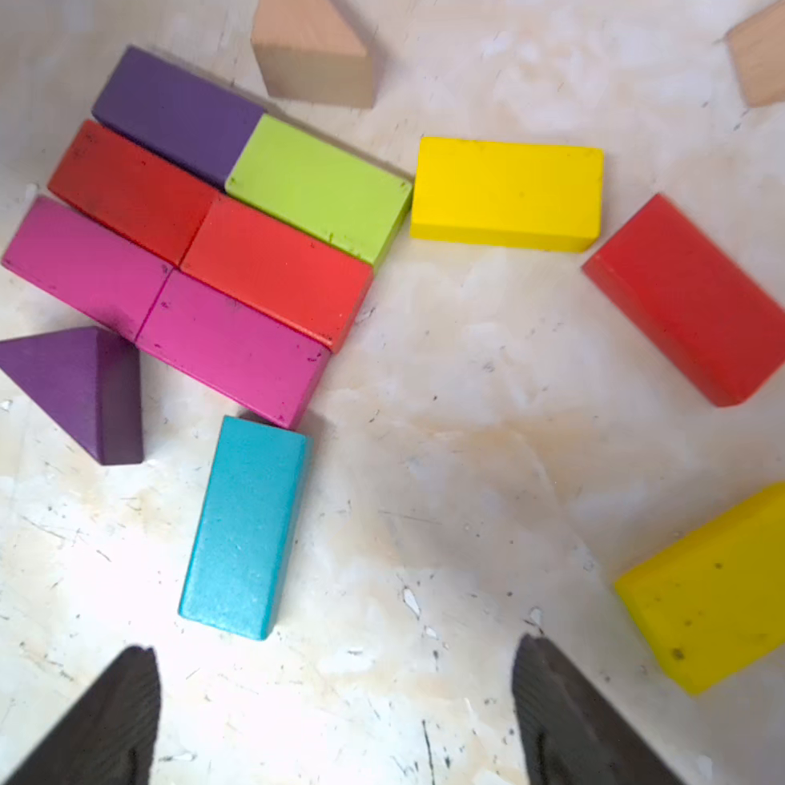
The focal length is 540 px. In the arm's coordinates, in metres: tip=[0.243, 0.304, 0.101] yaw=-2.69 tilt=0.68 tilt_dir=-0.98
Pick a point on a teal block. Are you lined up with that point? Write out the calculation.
Teal block: at (245, 526)
Spot straight below the gripper: (364, 586)
Offset right in the picture ≈ -0.037 m
Offset up in the picture ≈ 0.019 m
Picture right, in the arm's axes = (cos(yaw), sin(yaw)) = (cos(-2.69), sin(-2.69)) = (-0.900, -0.436)
Picture up, in the arm's axes = (-sin(yaw), cos(yaw)) = (0.436, -0.900)
Move = offset right * picture right + offset up * picture up = -0.037 * (-0.900, -0.436) + 0.019 * (0.436, -0.900) = (0.042, -0.001) m
Target = tip + move = (0.243, 0.304) + (0.042, -0.001) = (0.285, 0.303) m
Distance to move = sqrt(0.042^2 + (-0.001)^2) = 0.042 m
Lined up (within 0.02 m)? 0.042 >= 0.02, so no
